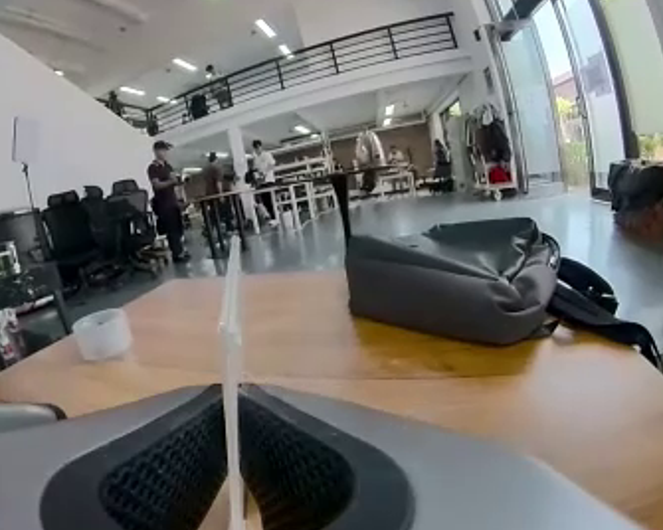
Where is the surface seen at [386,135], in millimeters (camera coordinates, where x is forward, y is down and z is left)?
(6098, -2646, -1250)

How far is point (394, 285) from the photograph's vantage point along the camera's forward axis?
18.62 inches

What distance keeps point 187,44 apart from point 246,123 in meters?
2.018

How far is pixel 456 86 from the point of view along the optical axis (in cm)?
531.6

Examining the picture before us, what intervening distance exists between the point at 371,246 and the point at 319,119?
19.498ft

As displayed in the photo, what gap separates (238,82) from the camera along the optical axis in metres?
5.193

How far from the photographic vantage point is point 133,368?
0.400 meters

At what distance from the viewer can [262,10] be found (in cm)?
436.4

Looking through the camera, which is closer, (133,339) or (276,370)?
(276,370)

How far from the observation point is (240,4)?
163.86 inches

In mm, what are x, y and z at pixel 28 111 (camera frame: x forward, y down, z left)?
(1882, -1679, 3178)

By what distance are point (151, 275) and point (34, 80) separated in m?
2.842

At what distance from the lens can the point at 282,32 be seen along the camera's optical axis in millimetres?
4735

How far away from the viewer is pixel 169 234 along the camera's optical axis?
325.8 cm

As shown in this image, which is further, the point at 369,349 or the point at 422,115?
the point at 422,115

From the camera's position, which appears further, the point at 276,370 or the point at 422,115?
the point at 422,115

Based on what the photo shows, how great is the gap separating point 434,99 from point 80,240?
649.6 centimetres

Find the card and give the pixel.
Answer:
(232, 353)
